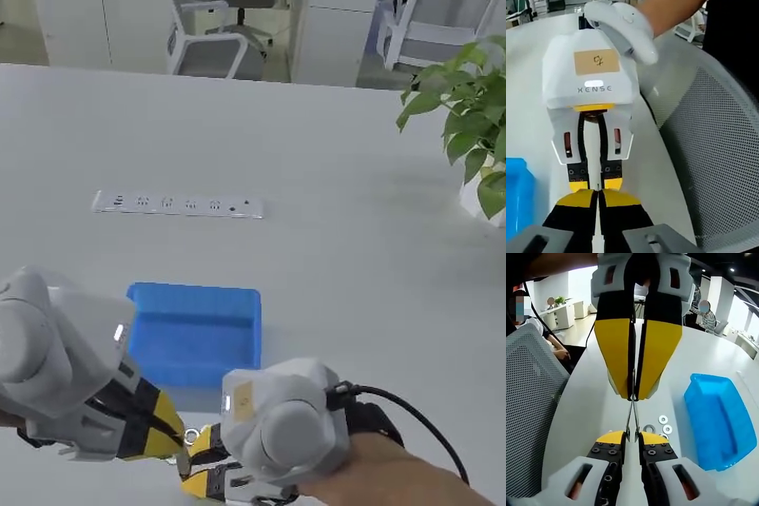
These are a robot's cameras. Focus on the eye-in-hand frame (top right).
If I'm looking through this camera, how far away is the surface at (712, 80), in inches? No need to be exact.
10 in
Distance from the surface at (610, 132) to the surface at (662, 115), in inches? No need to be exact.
9 in
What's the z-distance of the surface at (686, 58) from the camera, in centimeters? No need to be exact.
30 cm
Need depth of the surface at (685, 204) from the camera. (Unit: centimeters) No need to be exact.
22 cm
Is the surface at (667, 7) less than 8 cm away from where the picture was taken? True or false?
false
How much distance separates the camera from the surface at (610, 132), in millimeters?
154 mm
